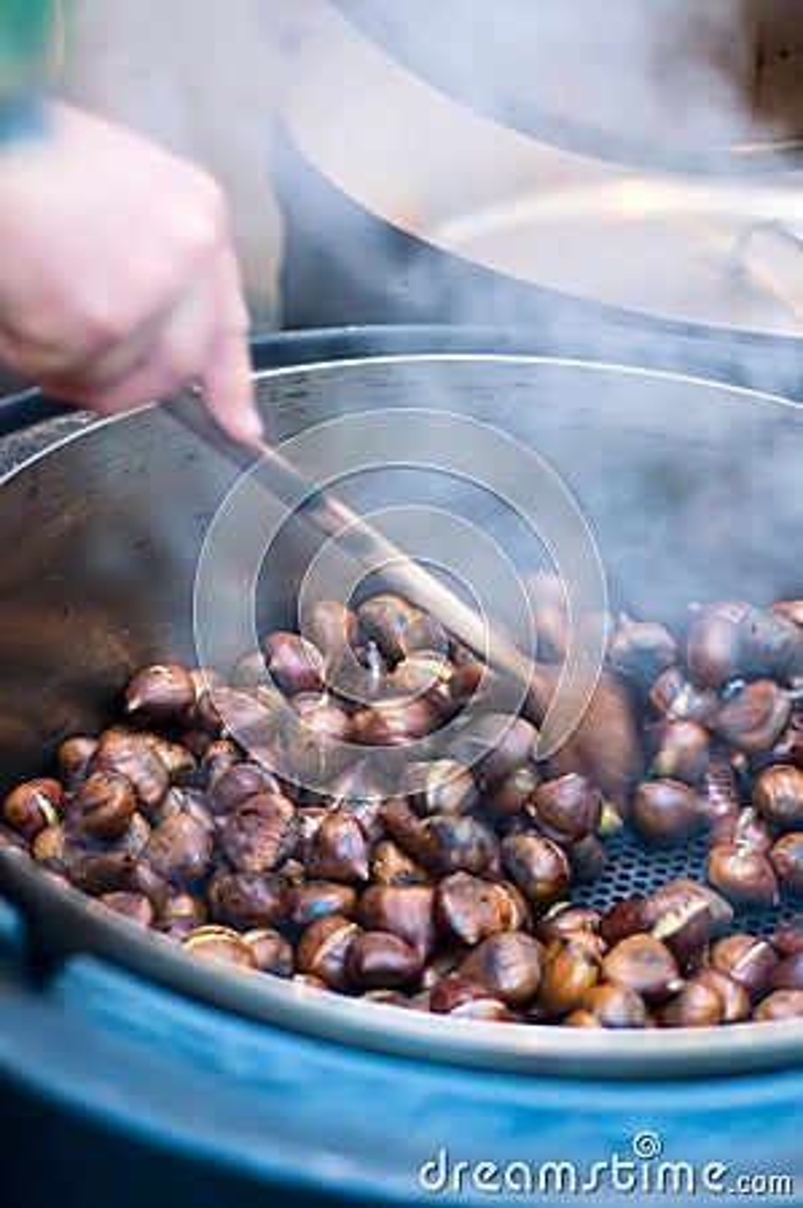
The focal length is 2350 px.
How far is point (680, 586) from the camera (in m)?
0.93
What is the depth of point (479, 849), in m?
0.80
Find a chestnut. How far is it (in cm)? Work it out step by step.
Position in the image: (116, 876)
Endpoints: (71, 865), (165, 889)
Size in pixels = √((165 - 71)² + (889 - 865)²) = 97 px
True size ≈ 3.2 cm
Depth = focal length × true size / size in pixels = 2350 × 3.2 / 97 = 77.5 cm
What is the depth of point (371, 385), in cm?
87.7
